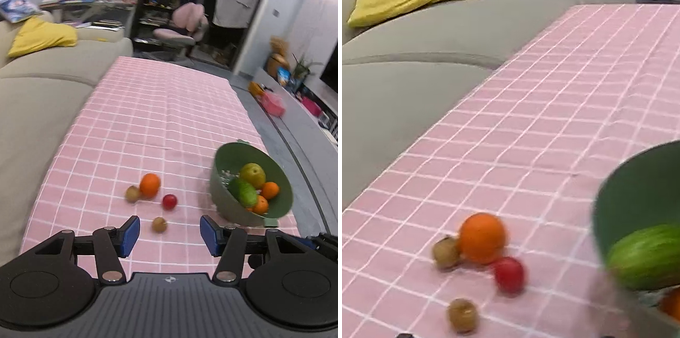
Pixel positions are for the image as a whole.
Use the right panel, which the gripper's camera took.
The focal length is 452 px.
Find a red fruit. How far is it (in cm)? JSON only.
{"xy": [509, 275], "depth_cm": 35.2}
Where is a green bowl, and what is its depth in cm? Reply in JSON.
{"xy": [664, 182], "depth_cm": 34.9}
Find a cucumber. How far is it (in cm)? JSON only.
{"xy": [664, 257], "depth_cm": 23.6}
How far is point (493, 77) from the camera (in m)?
0.725
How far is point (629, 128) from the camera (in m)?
0.517
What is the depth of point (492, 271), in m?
0.360
